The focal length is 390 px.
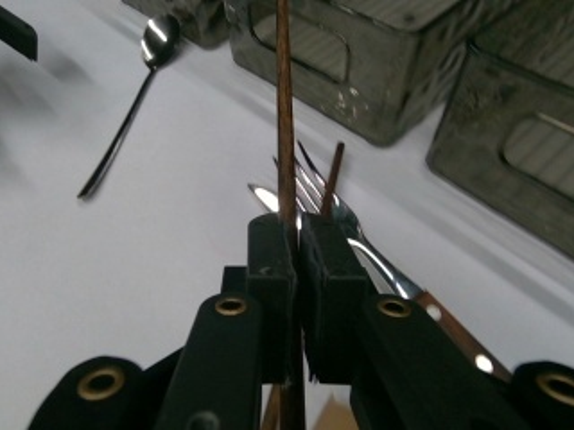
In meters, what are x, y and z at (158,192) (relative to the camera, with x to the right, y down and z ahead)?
(-0.079, -0.014, 0.235)

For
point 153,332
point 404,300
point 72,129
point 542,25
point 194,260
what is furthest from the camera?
point 72,129

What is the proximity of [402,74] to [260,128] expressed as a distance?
96 millimetres

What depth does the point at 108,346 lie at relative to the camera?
18.2 cm

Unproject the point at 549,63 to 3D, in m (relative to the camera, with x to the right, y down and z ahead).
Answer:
(0.177, -0.103, 0.281)

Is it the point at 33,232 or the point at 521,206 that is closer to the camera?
the point at 521,206

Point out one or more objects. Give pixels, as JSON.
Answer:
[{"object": "thin brown wooden chopstick", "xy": [284, 115]}]

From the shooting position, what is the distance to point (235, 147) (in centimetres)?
25.2

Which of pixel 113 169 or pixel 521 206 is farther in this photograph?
pixel 113 169

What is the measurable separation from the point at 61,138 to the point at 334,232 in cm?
25.7

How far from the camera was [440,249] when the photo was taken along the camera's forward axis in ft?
0.68

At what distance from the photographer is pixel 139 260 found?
209 millimetres

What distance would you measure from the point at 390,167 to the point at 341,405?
0.445ft

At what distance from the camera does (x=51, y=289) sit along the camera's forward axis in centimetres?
20.1

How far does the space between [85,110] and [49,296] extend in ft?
0.51

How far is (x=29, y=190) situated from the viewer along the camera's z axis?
9.59 inches

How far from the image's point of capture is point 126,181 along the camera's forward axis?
242 millimetres

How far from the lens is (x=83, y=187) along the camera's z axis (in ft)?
0.78
